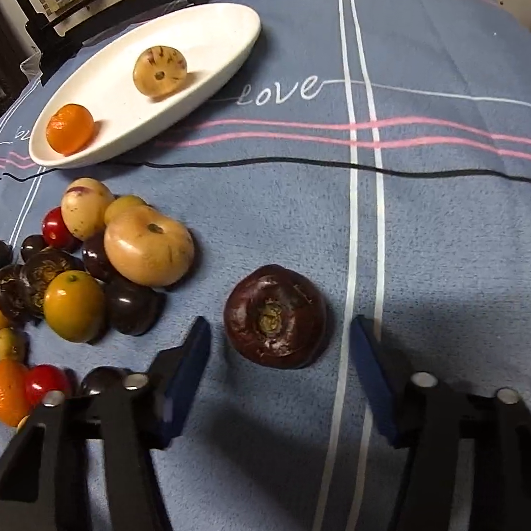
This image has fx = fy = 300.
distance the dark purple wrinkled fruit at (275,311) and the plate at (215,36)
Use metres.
0.285 m
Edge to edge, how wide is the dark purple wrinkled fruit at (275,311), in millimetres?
41 mm
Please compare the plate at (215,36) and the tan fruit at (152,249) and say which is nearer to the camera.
The tan fruit
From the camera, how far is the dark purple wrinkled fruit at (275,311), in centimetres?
11.5 cm
